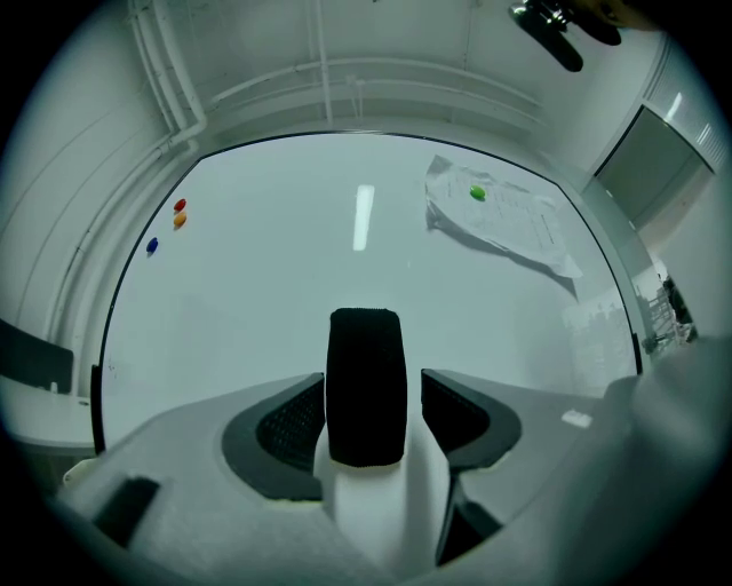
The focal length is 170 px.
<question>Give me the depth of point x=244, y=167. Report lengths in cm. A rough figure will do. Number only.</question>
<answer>26</answer>
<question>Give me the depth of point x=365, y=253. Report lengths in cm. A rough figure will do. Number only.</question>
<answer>19</answer>
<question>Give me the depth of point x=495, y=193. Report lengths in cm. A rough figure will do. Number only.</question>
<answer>26</answer>
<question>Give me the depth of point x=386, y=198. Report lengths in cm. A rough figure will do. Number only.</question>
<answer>23</answer>
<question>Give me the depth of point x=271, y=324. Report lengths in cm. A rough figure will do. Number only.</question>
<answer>15</answer>
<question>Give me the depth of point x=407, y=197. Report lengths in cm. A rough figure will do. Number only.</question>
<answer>23</answer>
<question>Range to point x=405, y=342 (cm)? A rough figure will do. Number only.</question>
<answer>15</answer>
